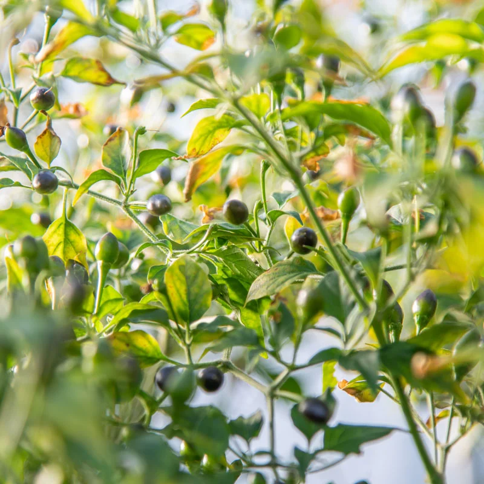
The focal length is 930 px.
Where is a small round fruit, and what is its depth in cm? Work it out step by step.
Location: (424, 308)
Endpoints: (417, 332), (429, 289)
Span in pixels = sqrt((429 - 417)^2 + (332 - 289)^2) = 45 px
Physical span ≈ 1.7 cm
Distance from the camera = focal length * physical span / span in pixels = 930 * 1.7 / 45 = 35.1 cm
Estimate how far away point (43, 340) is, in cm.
23.7
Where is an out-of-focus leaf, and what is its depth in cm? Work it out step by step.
Location: (281, 277)
Endpoints: (247, 296), (311, 262)
Span in pixels = sqrt((311 - 247)^2 + (296 - 262)^2) = 72 px
Physical span ≈ 2.6 cm
Distance from the camera = focal length * physical span / span in pixels = 930 * 2.6 / 72 = 33.6 cm
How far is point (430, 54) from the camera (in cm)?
30.3
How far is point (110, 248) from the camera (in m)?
0.356
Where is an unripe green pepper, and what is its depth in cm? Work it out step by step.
Location: (347, 208)
Endpoints: (342, 242), (351, 186)
Span in pixels = sqrt((351 - 342)^2 + (242 - 186)^2) = 57 px
Physical span ≈ 2.2 cm
Distance from the camera = focal length * physical span / span in pixels = 930 * 2.2 / 57 = 35.9 cm
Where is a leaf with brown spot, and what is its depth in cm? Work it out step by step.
Location: (88, 72)
Endpoints: (65, 65), (124, 83)
Span in pixels = sqrt((124 - 65)^2 + (83 - 65)^2) = 62 px
Physical span ≈ 2.8 cm
Distance from the camera = focal length * physical span / span in pixels = 930 * 2.8 / 62 = 42.0 cm
